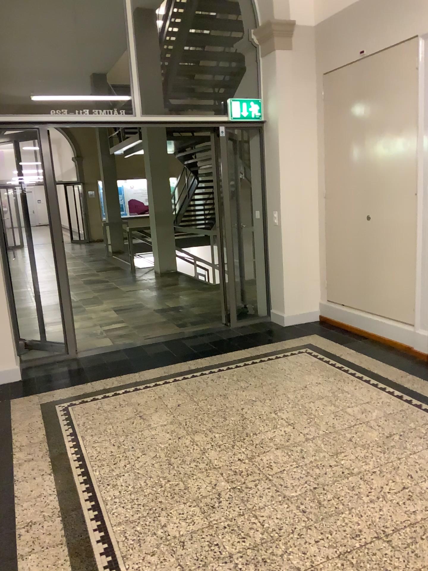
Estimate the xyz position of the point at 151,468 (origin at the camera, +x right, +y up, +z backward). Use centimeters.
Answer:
(-33, -102, -256)

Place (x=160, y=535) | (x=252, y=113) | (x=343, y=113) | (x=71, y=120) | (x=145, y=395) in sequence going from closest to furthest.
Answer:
(x=160, y=535) < (x=145, y=395) < (x=71, y=120) < (x=343, y=113) < (x=252, y=113)

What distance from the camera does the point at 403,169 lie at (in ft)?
12.7

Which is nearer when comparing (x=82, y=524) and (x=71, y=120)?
(x=82, y=524)

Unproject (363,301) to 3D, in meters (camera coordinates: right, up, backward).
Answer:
(1.44, -0.21, -4.53)

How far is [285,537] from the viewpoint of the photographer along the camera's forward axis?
2.01m

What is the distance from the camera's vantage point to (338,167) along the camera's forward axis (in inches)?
183

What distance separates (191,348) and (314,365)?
3.91 feet

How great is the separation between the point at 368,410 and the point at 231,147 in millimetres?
2978

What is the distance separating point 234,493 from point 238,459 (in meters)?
0.29

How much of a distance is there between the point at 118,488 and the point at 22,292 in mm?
2493

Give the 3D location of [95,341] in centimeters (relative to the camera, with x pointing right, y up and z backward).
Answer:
(-118, -62, -475)

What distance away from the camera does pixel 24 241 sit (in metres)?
4.24

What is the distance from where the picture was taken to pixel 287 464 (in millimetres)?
2518

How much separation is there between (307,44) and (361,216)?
70.8 inches

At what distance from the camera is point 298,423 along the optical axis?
294cm

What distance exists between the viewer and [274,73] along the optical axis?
4676 mm

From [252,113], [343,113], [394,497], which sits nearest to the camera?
[394,497]

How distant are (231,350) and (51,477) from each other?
2.11 m

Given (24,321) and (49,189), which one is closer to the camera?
(49,189)

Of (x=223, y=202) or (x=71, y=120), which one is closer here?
(x=71, y=120)

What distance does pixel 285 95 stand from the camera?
4660 millimetres

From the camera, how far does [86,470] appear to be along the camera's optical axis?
256 cm
